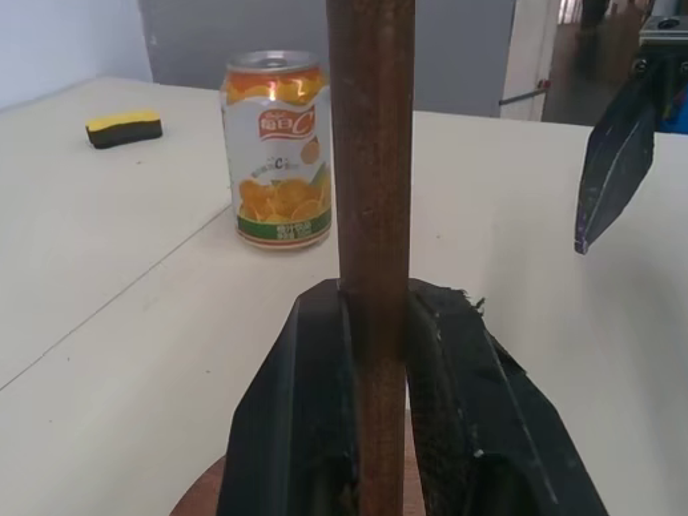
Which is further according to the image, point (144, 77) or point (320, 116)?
point (144, 77)

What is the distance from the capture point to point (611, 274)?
1.034ft

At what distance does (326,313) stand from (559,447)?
0.037 metres

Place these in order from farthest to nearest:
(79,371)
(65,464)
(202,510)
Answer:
(79,371) → (65,464) → (202,510)

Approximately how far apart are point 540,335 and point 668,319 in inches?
2.85

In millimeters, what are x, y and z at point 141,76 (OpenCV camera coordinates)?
(-339, -305, 860)

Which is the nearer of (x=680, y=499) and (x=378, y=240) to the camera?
(x=378, y=240)

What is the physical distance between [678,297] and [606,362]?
0.263 ft

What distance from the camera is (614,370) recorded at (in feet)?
0.815

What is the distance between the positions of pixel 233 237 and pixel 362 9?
305 millimetres

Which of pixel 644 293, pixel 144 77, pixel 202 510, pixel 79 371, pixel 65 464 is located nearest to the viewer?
pixel 202 510

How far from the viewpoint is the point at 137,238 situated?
362 millimetres

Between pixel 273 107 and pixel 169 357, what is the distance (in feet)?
0.479

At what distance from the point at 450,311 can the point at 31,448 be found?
0.209 m

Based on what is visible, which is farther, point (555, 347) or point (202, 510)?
point (555, 347)

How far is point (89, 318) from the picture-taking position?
0.944ft

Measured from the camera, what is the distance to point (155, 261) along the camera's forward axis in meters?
0.338

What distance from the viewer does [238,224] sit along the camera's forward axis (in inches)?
13.73

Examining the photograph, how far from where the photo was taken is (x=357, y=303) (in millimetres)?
90

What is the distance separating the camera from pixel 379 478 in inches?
4.33

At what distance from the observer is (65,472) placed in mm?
203

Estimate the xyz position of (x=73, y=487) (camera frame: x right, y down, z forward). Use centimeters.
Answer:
(-10.4, 8.8, 19.8)

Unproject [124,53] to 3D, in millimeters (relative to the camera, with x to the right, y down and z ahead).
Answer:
(-348, -325, 813)
